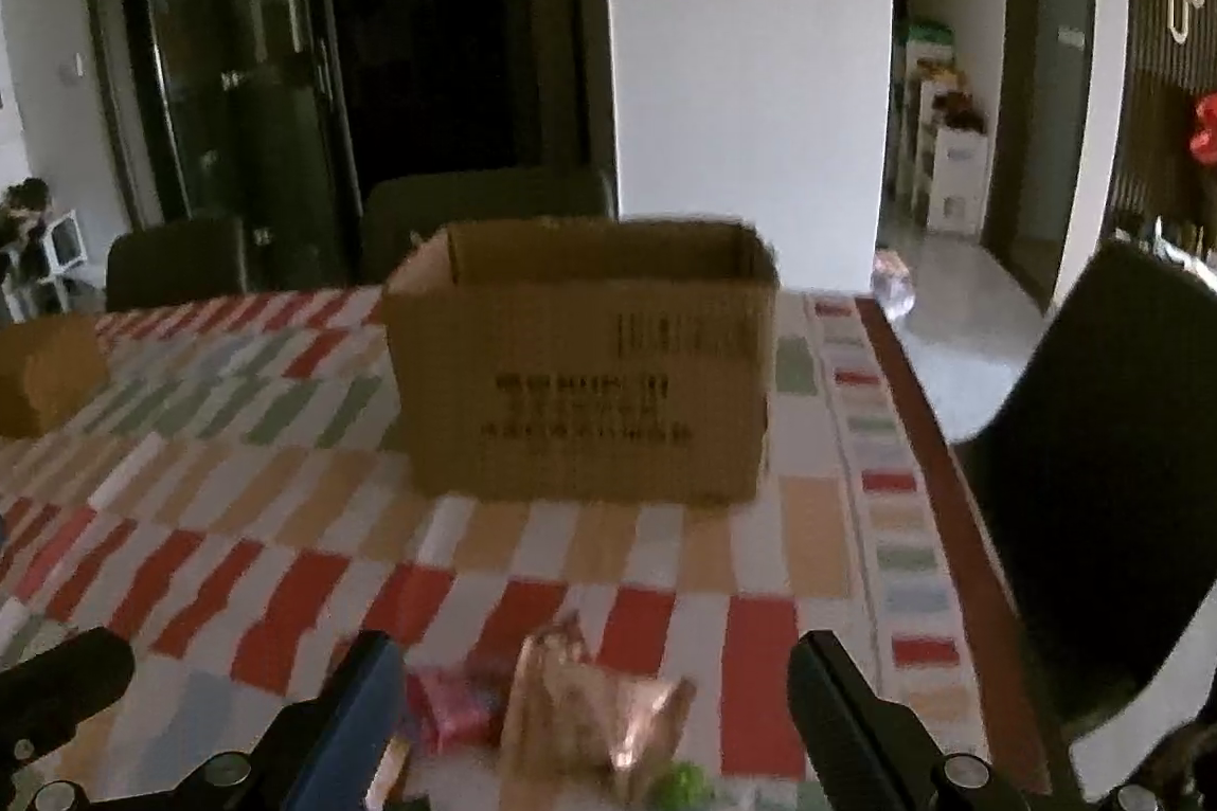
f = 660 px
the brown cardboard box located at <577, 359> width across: 8.9 in
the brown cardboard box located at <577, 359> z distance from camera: 14.7 in
